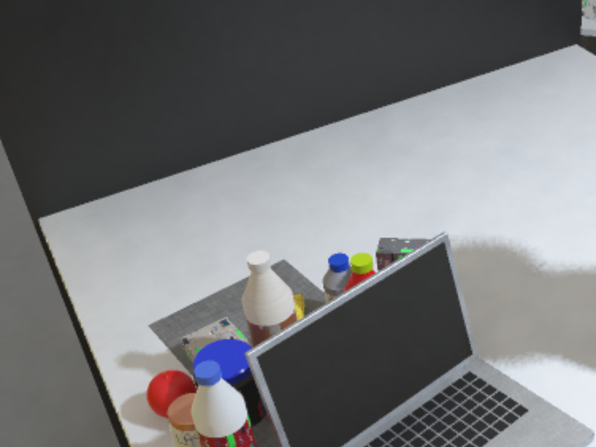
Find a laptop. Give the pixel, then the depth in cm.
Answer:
(409, 414), 130.5 cm

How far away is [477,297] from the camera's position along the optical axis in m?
1.505

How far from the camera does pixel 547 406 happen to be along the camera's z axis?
1.277 m

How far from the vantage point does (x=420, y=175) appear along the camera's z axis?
181.9cm

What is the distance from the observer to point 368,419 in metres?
1.284

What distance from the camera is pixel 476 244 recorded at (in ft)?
5.305

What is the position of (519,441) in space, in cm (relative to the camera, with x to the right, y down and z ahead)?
(28.3, 27.9, 123.5)

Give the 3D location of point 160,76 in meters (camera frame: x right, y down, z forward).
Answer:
(-0.243, -0.261, 1.844)

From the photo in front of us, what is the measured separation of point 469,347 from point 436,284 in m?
0.122

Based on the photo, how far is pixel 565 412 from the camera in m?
1.262

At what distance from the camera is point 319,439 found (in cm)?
124.4

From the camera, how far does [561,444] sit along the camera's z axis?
3.998 feet

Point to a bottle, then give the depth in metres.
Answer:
[225, 435], 1.177 metres
